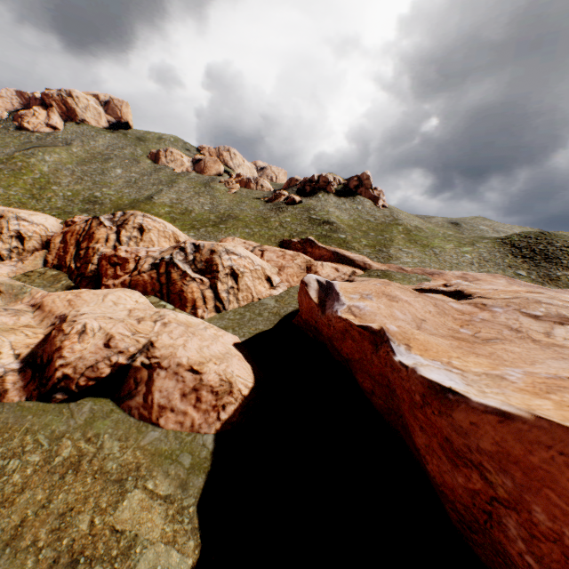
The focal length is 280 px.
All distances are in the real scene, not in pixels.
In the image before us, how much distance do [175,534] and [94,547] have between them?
304 cm

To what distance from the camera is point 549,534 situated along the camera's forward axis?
7.16 m

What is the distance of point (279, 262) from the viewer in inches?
1465

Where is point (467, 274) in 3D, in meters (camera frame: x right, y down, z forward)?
(23.62, -1.32, 36.78)

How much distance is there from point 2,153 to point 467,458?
11543cm

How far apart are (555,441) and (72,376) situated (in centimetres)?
2232

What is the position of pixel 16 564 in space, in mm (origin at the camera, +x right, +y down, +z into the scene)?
(-10003, 10435, 10617)

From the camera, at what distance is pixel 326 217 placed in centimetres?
6194

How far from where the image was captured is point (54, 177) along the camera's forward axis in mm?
67125

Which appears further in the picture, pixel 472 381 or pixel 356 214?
pixel 356 214

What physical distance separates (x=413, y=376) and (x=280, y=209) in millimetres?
62003

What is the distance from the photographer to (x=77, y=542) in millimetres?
11273

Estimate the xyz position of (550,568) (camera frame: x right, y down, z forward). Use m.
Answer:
(6.81, 7.27, 7.28)

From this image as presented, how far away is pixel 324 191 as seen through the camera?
74.9 metres

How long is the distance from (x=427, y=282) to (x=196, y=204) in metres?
54.7

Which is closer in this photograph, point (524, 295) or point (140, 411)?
point (140, 411)

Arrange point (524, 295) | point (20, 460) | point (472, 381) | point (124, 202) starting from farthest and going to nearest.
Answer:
point (124, 202)
point (524, 295)
point (20, 460)
point (472, 381)

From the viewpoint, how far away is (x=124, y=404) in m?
17.4

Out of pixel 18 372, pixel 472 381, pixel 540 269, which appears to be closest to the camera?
pixel 472 381

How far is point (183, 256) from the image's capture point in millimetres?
30328

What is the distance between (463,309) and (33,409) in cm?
2715

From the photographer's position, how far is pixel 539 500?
721 centimetres

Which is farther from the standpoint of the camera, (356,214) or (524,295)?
(356,214)
